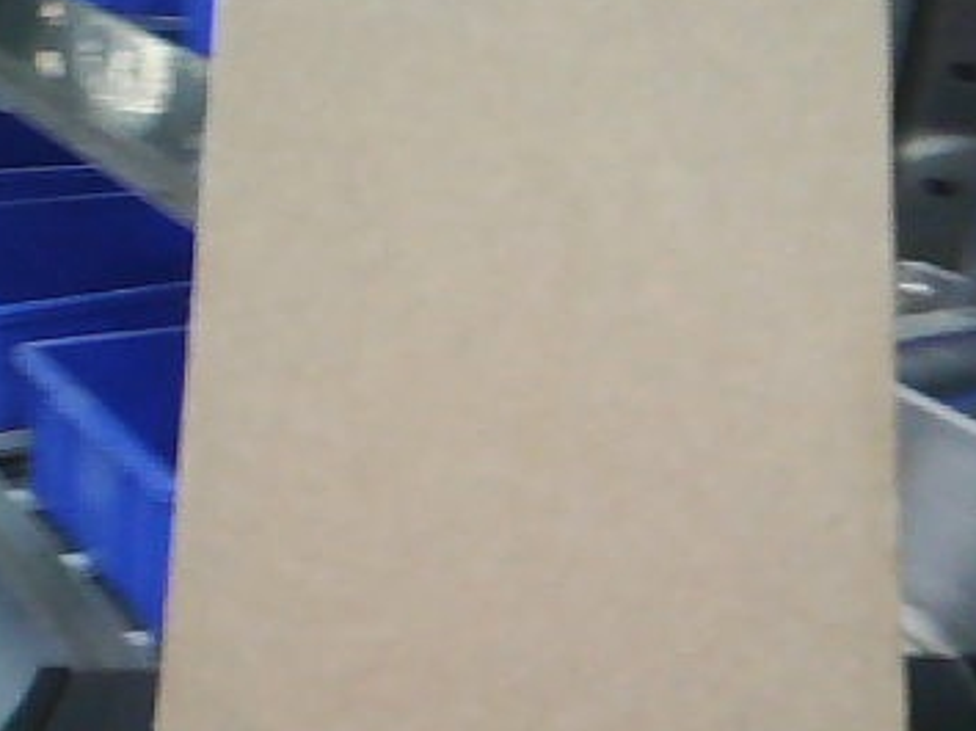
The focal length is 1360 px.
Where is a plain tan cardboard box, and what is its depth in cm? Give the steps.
Location: (533, 726)
Opposite edges: (188, 424), (889, 424)
Size in the image = 889 - 188 = 701 px
Actual size ≈ 4.7 cm
Distance = focal length * actual size / size in the image = 1360 * 4.7 / 701 = 9.1 cm
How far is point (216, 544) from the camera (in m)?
0.090
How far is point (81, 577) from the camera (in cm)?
117.3
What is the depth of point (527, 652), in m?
0.089
